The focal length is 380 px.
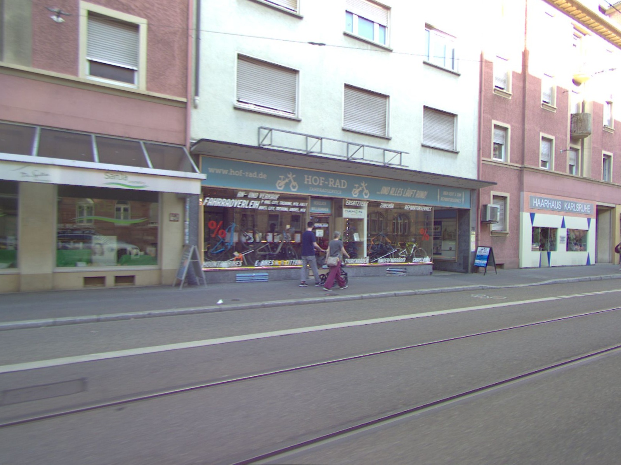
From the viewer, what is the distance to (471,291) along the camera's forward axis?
36.5 ft

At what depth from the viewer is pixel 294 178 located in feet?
40.3

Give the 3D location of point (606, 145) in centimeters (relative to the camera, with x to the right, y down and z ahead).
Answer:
(1860, -526, 2516)

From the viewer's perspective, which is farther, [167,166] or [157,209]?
[157,209]

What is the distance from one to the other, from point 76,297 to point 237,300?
11.0 feet

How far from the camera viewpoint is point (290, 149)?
12.1 metres

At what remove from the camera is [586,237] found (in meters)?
23.8

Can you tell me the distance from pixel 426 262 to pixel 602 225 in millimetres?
17362

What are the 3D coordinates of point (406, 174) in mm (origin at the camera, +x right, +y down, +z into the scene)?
(3622, -2107, 14797)

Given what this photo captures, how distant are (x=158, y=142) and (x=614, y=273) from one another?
2055cm

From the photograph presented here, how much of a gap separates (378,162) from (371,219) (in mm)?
9541

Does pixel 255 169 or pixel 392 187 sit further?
pixel 392 187

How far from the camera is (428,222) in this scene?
19565 mm

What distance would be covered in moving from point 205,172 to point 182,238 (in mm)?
1905

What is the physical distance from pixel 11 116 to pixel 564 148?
25408 millimetres

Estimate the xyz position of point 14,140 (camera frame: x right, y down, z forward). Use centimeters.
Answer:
(-667, -198, 828)

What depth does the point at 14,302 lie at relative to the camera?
6977 millimetres

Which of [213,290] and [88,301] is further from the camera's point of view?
[213,290]

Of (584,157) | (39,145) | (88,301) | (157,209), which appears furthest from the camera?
(584,157)

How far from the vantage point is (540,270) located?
1735 centimetres

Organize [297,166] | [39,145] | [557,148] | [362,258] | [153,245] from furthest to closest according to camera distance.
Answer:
1. [557,148]
2. [362,258]
3. [297,166]
4. [153,245]
5. [39,145]

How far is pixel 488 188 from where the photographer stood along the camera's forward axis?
18.4 m

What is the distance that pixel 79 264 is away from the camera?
9.11 metres
